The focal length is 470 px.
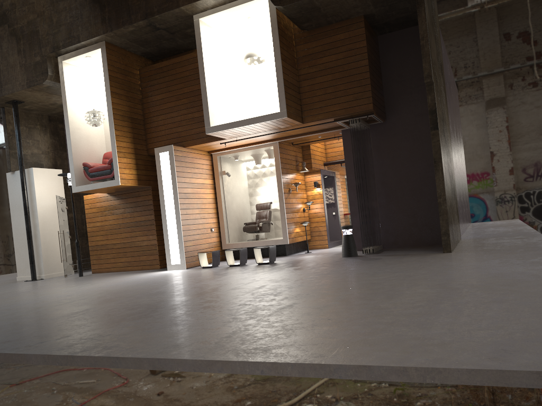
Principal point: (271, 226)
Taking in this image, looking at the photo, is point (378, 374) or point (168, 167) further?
point (168, 167)

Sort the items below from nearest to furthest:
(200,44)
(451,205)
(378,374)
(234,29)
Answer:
(378,374)
(451,205)
(200,44)
(234,29)

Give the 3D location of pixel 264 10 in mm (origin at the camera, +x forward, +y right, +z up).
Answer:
(10445, -136, 4809)

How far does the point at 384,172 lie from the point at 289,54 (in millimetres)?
3535

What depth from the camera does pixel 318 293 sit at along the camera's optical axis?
18.6 feet

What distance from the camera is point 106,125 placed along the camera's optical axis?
13041mm

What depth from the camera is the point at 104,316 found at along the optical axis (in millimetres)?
5629

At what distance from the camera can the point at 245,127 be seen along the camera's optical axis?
10344 millimetres

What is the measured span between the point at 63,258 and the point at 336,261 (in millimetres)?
7979

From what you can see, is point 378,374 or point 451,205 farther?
point 451,205

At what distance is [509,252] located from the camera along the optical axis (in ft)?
25.5

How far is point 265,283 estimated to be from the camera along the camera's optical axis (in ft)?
23.7

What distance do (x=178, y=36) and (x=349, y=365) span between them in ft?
35.2

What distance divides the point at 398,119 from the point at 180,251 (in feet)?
20.1

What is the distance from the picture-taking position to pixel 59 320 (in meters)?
5.70

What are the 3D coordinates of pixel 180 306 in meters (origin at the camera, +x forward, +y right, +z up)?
(5.82, -1.13, -0.99)

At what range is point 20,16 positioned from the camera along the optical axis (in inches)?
480

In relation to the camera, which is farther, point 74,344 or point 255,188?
point 255,188

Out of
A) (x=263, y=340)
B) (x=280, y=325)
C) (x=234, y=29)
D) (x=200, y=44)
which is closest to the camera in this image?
(x=263, y=340)

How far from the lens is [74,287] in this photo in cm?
978

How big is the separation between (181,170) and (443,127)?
6217 mm

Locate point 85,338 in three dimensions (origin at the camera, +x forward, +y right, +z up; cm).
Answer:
(447, -177, -107)

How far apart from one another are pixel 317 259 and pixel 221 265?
2.61 meters
